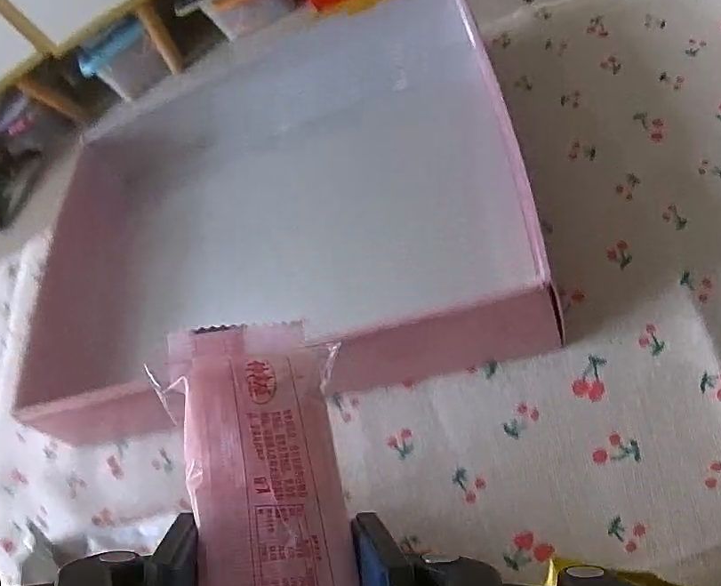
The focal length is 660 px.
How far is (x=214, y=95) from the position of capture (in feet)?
1.194

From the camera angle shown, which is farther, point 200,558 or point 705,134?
point 705,134

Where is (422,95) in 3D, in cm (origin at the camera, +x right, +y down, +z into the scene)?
(3.5, -10.7, 34.9)

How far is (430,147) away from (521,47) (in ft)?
0.273

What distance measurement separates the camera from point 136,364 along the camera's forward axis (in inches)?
13.08

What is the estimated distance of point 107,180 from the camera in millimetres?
394

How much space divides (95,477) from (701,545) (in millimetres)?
274

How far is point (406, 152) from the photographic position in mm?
331

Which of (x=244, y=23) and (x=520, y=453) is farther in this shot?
(x=244, y=23)

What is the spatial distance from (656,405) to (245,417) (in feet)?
0.507

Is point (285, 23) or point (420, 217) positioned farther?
point (285, 23)

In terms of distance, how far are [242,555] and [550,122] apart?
257 millimetres

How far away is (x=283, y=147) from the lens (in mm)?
371

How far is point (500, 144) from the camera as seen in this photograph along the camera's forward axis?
1.013 feet

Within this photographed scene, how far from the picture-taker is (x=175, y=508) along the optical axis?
27.4 centimetres

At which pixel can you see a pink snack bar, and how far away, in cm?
(263, 512), 12.3 cm

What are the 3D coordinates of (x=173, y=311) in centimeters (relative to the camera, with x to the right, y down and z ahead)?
(-9.7, 0.9, 33.9)

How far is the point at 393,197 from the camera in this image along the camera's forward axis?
12.57 inches
